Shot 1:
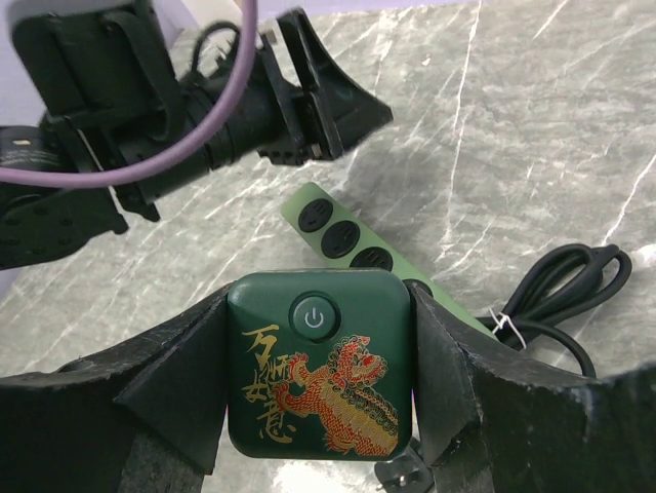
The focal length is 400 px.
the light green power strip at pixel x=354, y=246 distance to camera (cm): 32.5
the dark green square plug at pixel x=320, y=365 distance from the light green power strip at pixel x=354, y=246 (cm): 21.3
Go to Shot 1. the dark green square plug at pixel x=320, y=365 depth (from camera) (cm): 11.6
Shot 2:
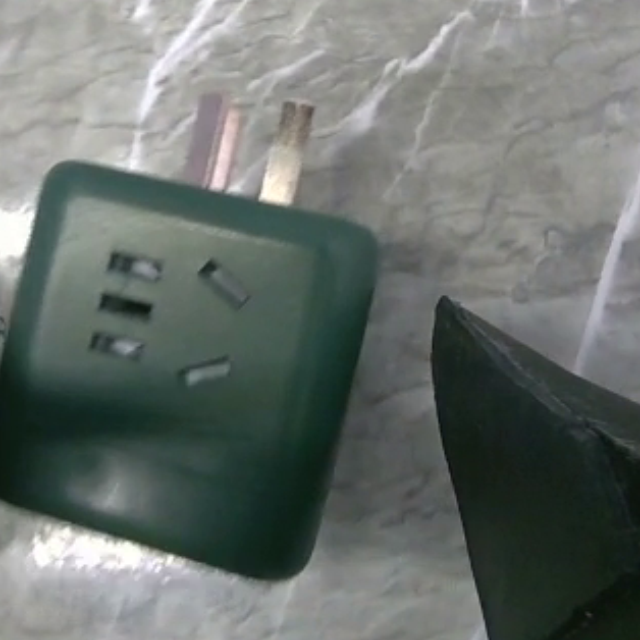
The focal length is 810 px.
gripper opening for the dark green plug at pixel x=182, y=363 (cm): 5.4
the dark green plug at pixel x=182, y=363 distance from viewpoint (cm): 12.2
